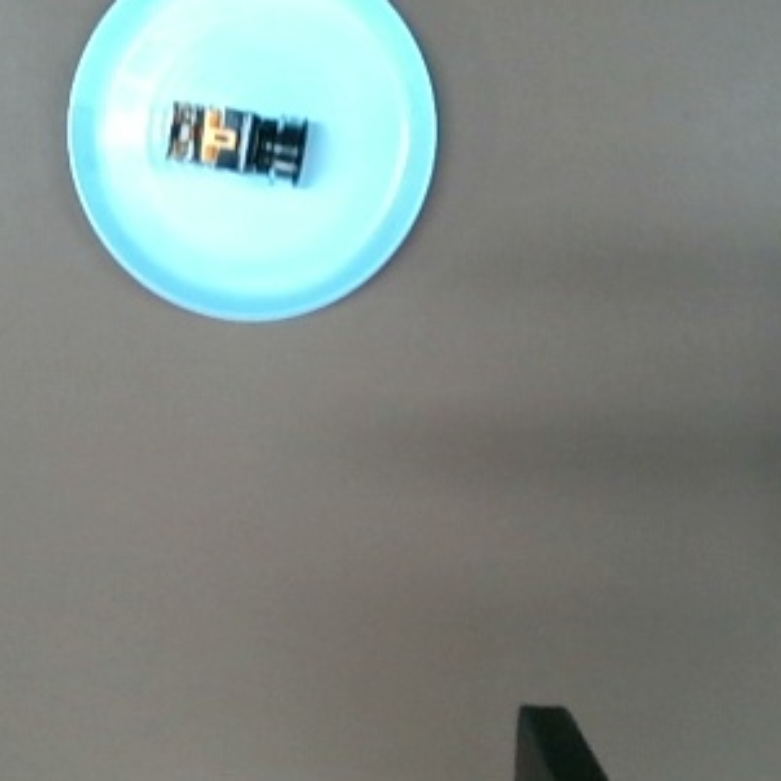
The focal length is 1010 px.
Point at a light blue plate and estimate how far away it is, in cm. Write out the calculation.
Position in the image: (262, 27)
Edges: (68, 130), (435, 130)
Apparent span = 435 − 68 = 367 px
Real span ≈ 18.5 cm
Distance = focal length × real span ÷ apparent span = 1010 × 18.5 ÷ 367 = 50.9 cm
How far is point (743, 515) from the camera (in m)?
0.55
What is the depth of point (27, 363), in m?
0.55
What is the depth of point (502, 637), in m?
0.56
